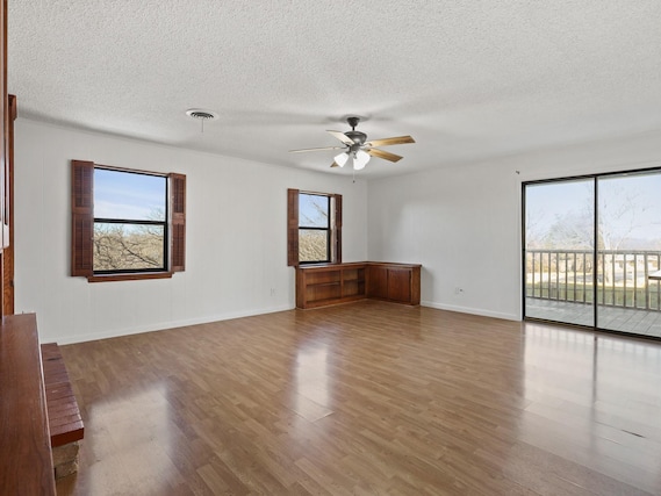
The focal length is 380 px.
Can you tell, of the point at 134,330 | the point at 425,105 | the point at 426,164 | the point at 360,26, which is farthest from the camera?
the point at 426,164

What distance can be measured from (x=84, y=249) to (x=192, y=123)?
1.96 m

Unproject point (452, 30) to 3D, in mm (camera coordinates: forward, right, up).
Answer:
(2251, 743, 1320)

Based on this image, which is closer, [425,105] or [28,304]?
[425,105]

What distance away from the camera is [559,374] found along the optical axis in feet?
10.9

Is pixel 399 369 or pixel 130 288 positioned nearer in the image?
pixel 399 369

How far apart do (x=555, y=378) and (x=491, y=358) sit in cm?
63

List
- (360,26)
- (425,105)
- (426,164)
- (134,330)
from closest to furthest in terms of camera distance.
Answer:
(360,26) < (425,105) < (134,330) < (426,164)

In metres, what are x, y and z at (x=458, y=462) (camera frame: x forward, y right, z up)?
(2.04, 0.70, -1.18)

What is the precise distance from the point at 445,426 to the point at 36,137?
494 centimetres

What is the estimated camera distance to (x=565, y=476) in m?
1.90

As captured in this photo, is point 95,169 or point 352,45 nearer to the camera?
point 352,45

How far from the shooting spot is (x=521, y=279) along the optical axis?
541 cm

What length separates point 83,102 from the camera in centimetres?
354

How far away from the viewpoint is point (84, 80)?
3.06m

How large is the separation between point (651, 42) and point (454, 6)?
1390 millimetres

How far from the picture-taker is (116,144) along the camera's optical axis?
4.73 m

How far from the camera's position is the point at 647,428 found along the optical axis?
93.4 inches

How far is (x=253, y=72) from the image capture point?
2.84m

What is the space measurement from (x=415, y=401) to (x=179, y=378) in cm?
203

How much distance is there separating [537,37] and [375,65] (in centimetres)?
104

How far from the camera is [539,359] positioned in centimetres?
374

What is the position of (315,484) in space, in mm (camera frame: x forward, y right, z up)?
(1889, -74, -1191)
